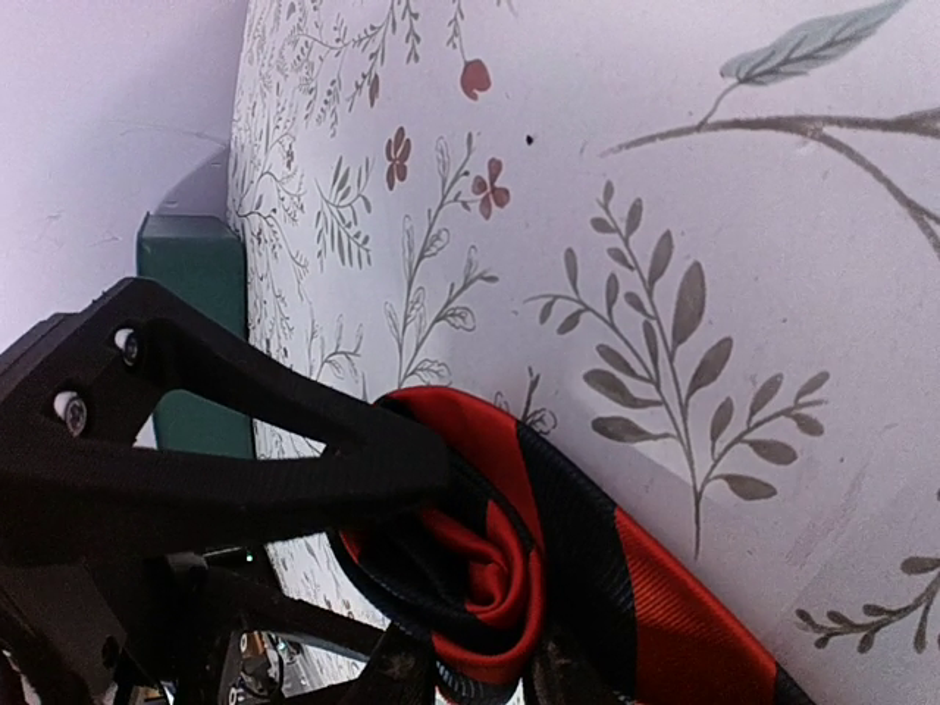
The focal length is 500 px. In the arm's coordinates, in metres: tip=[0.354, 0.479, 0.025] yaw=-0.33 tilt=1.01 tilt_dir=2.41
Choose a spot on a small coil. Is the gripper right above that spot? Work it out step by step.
Small coil: pixel (494, 573)
Spot straight below the gripper: (525, 586)
Error right in the picture: about 0.014 m (measured in the arm's xy plane; from this camera angle, the point appears left of the landing spot)
Error up in the picture: about 0.017 m
Picture right, in the arm's axes = (cos(yaw), sin(yaw)) = (cos(-0.33), sin(-0.33)) = (0.946, -0.324)
Picture up, in the arm's axes = (-sin(yaw), cos(yaw)) = (0.324, 0.946)
Move = error right * picture right + error up * picture up = 0.014 * (0.946, -0.324) + 0.017 * (0.324, 0.946) = (0.019, 0.012) m
New position = tip + move = (0.354, 0.479) + (0.019, 0.012) = (0.373, 0.491) m
Length of the move = sqrt(0.019^2 + 0.012^2) = 0.022 m
Lined up (within 0.02 m)? 0.022 >= 0.02, so no
